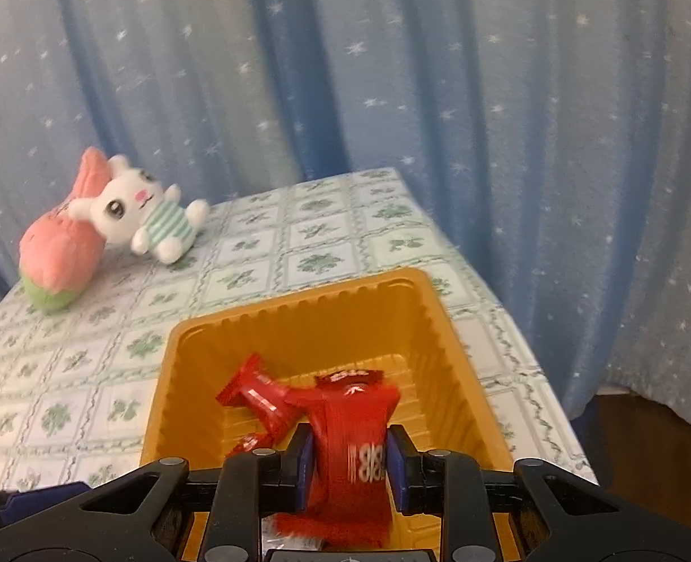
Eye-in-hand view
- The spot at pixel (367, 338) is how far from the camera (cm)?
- 34.5 centimeters.
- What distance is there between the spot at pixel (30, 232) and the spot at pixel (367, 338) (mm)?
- 530 millimeters.
